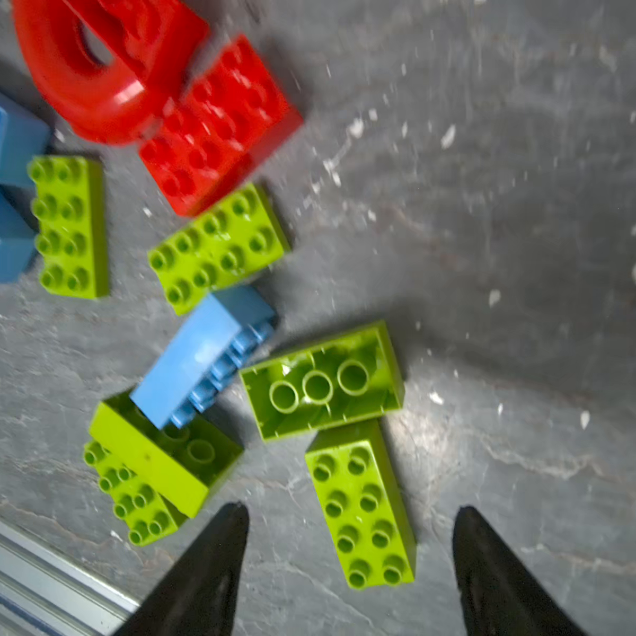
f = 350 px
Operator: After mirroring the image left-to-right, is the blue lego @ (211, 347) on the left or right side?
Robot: right
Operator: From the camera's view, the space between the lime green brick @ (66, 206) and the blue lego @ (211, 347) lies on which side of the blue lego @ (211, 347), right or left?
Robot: left
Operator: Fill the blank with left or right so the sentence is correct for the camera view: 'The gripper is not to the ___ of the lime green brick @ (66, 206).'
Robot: left
